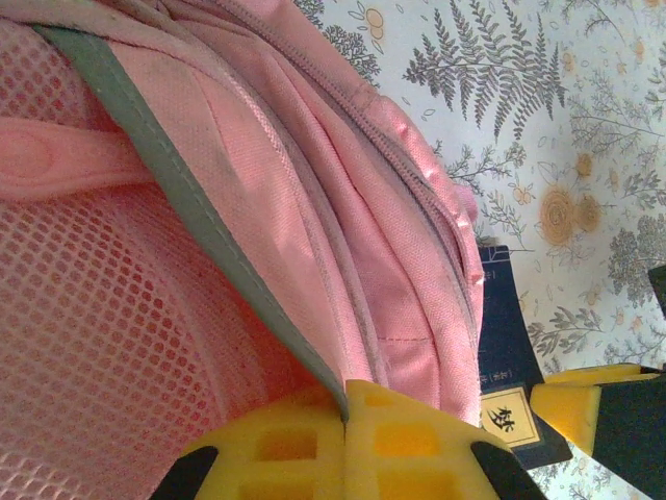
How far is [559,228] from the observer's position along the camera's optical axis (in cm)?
30.4

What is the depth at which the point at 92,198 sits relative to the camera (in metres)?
0.089

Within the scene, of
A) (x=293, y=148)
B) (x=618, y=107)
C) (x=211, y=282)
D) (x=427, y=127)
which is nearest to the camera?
(x=211, y=282)

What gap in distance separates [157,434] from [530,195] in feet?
0.915

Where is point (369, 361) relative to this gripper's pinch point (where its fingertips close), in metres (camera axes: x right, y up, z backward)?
(0.008, 0.001, -0.028)

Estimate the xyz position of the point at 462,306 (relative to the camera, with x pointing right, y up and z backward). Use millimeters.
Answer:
(41, -18, -133)

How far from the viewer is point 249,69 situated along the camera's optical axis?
0.422 ft

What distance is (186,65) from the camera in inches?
3.69

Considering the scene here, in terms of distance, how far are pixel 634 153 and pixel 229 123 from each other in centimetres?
39.9

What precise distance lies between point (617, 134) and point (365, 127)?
1.059ft

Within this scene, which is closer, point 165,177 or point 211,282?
point 165,177

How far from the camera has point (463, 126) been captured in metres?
0.256

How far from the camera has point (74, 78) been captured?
85 millimetres

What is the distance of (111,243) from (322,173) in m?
0.064

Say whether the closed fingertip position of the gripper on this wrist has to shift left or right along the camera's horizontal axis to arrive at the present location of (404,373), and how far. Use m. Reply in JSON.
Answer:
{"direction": "right", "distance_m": 0.021}

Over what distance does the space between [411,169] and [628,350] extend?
33.5cm

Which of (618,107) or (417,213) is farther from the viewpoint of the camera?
(618,107)

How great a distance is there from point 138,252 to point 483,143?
23.4cm

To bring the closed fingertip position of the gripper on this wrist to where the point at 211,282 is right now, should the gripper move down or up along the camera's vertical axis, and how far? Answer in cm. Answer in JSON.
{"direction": "up", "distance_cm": 2.7}

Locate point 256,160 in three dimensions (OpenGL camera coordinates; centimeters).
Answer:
(-2.0, 2.3, -10.3)

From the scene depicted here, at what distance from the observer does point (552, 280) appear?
0.980 ft

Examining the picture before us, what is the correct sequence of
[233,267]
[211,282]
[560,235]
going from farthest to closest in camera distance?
[560,235] > [211,282] > [233,267]

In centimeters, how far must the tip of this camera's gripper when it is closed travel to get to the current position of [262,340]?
2.3

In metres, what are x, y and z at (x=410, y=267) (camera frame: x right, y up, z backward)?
(0.024, -0.005, -0.130)

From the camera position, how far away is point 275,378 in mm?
94

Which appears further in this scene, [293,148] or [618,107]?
[618,107]

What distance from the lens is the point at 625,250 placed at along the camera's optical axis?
0.351 meters
